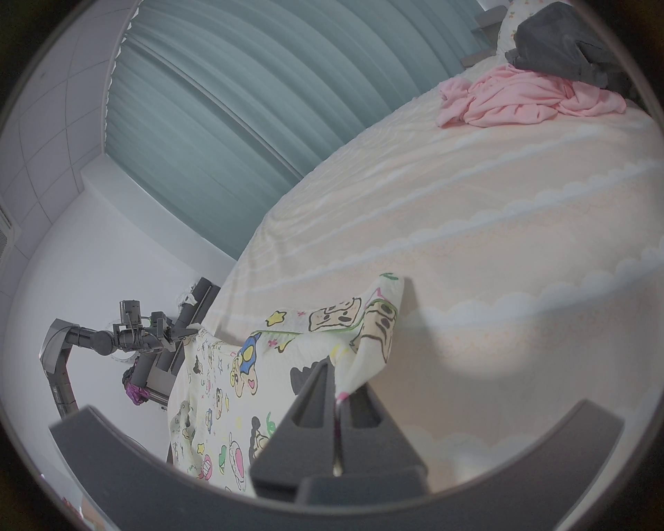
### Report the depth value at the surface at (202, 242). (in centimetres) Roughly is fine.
202 centimetres

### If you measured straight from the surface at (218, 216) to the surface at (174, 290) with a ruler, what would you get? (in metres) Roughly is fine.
1.08 metres

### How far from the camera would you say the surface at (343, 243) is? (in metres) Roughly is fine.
0.25 metres

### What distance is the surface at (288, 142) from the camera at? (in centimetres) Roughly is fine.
107 centimetres

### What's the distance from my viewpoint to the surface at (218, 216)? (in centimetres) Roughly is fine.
172 centimetres

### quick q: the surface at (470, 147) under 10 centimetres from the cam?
nope

